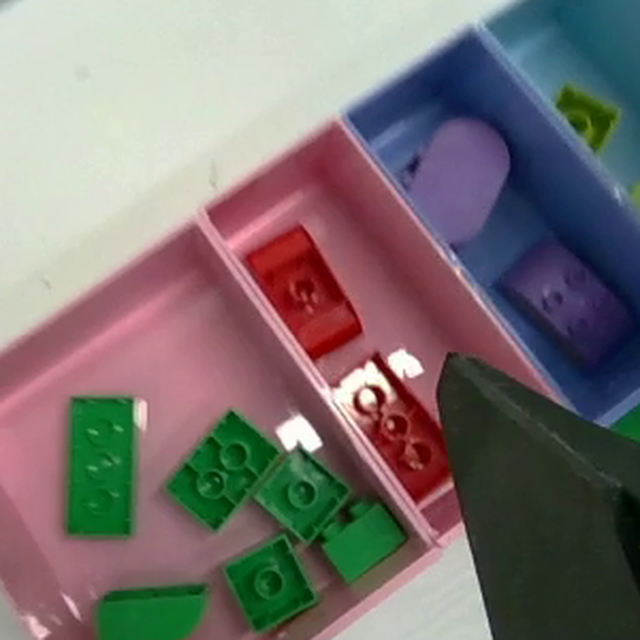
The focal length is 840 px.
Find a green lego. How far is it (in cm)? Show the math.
Position in the image: (272, 587)
Opposite edges: (239, 601), (301, 567)
Size in the image = sqrt((301 - 239)**2 + (601 - 567)**2) = 71 px
Real size ~ 3.1 cm
Distance from the camera = focal length * real size / size in the image = 840 * 3.1 / 71 = 36.7 cm
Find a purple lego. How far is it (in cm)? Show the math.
Position in the image: (551, 282)
Opposite edges: (522, 256), (613, 346)
Size in the image = sqrt((613 - 522)**2 + (346 - 256)**2) = 128 px
Real size ~ 5.8 cm
Distance from the camera = focal length * real size / size in the image = 840 * 5.8 / 128 = 38.1 cm
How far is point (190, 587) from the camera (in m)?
0.37
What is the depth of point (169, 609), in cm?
35.3
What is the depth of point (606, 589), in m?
0.08
